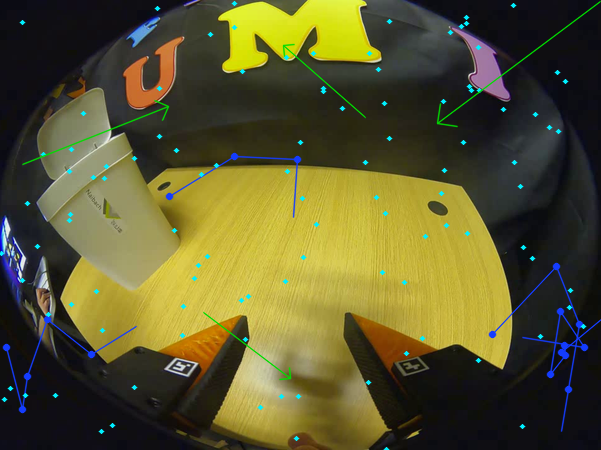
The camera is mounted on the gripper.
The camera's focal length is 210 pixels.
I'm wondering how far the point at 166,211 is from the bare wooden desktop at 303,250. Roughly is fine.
41cm
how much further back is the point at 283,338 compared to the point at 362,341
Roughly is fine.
13cm
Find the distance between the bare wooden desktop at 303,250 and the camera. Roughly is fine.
34cm
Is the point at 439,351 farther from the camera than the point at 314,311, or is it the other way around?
the point at 314,311
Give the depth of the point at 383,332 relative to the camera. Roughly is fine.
11cm
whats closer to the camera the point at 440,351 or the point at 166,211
the point at 440,351
